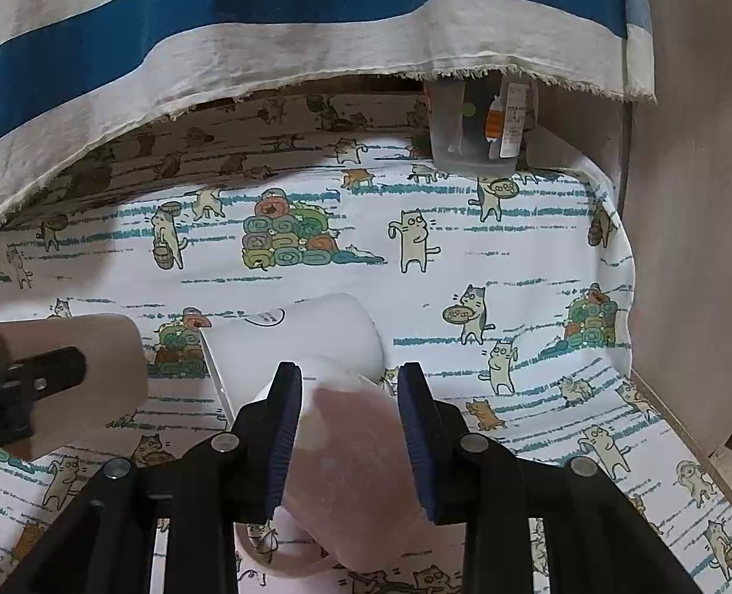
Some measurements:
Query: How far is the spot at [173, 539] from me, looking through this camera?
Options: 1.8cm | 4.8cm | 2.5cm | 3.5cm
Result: 4.8cm
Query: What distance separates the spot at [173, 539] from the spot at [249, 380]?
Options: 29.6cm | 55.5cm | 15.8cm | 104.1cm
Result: 15.8cm
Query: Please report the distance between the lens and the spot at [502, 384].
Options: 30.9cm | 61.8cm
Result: 30.9cm
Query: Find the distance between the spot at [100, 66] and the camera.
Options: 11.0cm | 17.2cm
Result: 17.2cm
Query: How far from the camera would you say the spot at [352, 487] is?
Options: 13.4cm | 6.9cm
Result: 13.4cm
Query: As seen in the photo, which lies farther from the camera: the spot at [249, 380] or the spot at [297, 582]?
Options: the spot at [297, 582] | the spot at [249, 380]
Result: the spot at [249, 380]
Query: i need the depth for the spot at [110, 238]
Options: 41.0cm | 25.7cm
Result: 25.7cm
